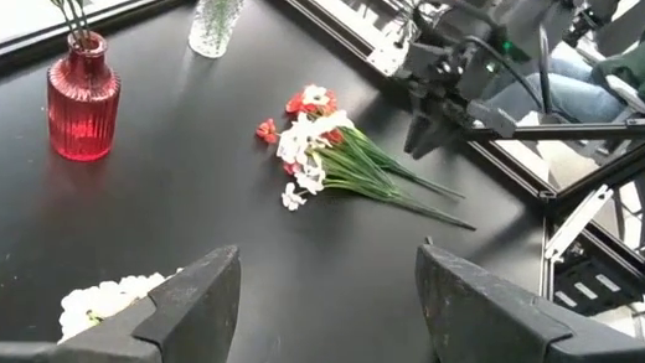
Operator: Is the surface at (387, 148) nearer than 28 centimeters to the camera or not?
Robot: No
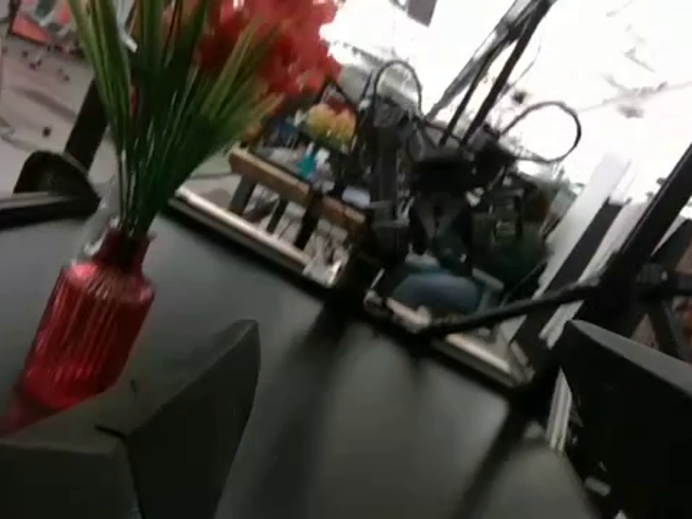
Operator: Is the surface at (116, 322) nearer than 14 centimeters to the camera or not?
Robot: No
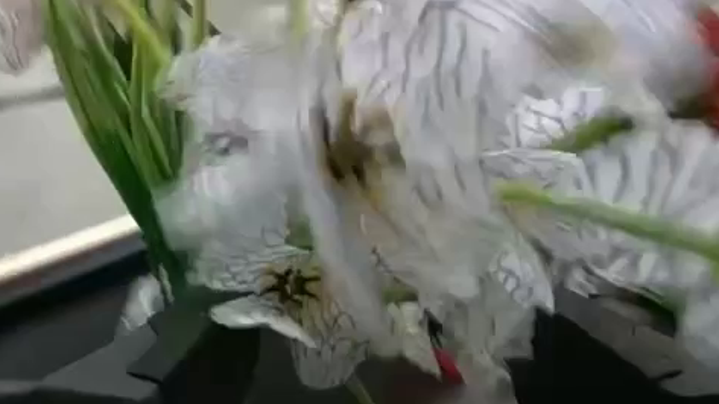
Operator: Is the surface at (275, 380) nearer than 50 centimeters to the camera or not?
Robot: Yes
